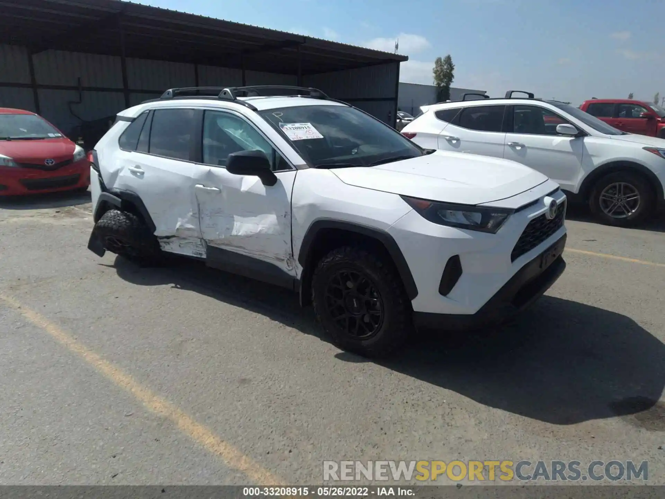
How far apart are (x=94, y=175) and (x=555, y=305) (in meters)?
4.79

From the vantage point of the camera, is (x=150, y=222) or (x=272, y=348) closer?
(x=272, y=348)

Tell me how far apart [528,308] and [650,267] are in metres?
2.46

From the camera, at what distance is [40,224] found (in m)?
7.23

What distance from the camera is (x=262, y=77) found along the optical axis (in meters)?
26.6

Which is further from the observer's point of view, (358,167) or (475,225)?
(358,167)

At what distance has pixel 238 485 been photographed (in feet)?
7.53

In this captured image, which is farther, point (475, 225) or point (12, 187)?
point (12, 187)

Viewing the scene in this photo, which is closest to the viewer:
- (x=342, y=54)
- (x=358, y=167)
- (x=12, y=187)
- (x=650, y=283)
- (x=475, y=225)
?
(x=475, y=225)

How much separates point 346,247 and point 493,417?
1337mm

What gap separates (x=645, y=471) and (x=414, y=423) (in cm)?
110

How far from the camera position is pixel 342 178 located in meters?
3.30

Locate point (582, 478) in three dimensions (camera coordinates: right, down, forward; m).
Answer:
(1.17, 1.07, 2.30)

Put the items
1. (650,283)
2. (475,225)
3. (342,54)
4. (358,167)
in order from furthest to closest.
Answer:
(342,54), (650,283), (358,167), (475,225)

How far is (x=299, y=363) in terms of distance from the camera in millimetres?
3344

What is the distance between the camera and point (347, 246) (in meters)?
3.24

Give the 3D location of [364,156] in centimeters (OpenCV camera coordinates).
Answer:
(24, -72, 380)

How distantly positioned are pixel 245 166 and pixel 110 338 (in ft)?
5.52

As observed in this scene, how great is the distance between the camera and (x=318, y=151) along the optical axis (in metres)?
3.67

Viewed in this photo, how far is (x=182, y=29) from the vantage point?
14992 millimetres

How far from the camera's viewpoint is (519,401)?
9.46 ft

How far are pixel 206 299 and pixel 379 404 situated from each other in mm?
2192

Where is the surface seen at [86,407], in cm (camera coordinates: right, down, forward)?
(-145, 93, 289)
